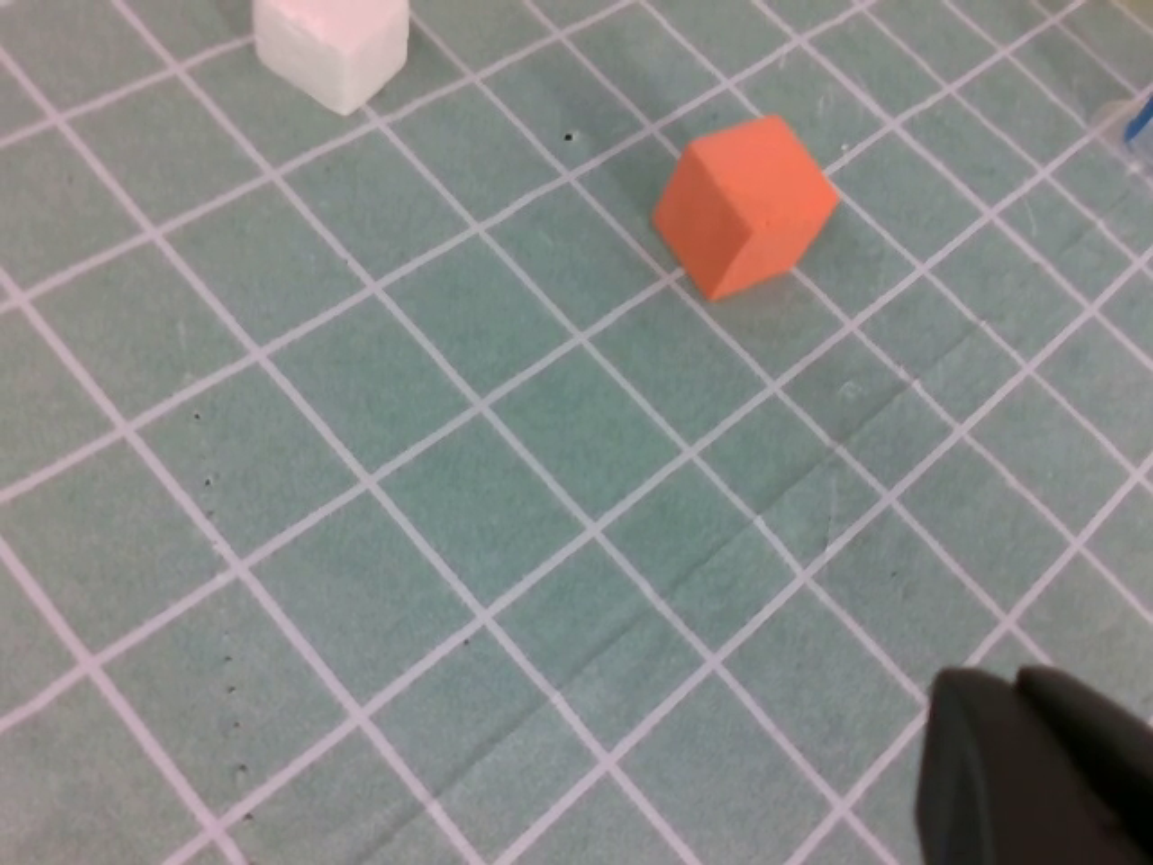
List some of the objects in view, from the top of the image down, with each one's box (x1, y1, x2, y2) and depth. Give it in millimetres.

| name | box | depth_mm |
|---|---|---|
| white cube | [254, 0, 409, 115] | 325 |
| orange cube | [654, 117, 838, 301] | 321 |

